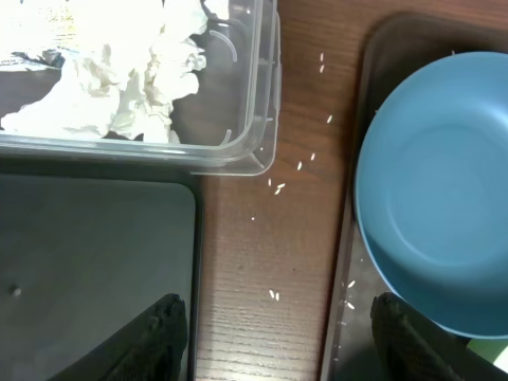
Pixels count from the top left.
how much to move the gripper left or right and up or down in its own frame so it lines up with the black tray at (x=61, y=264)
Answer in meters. The sideways and vertical offset from the gripper's axis to the black tray at (x=61, y=264) is 0.155 meters to the left and 0.084 meters down.
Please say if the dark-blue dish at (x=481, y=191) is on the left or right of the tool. I'd say right.
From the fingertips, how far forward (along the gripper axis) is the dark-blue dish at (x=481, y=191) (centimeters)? Approx. 18.8 centimeters.
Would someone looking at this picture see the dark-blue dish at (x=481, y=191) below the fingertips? No.
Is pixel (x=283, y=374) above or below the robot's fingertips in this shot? In the shot, pixel (x=283, y=374) is below the robot's fingertips.
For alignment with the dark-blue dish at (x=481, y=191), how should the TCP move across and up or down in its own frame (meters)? You'd move 0.172 meters to the right and 0.054 meters down.
